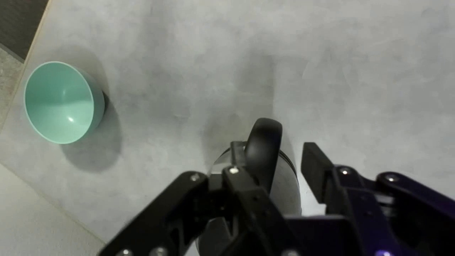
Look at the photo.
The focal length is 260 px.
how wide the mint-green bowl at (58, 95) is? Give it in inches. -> Approximately 6.3 inches
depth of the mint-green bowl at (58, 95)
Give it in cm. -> Approximately 54.3 centimeters
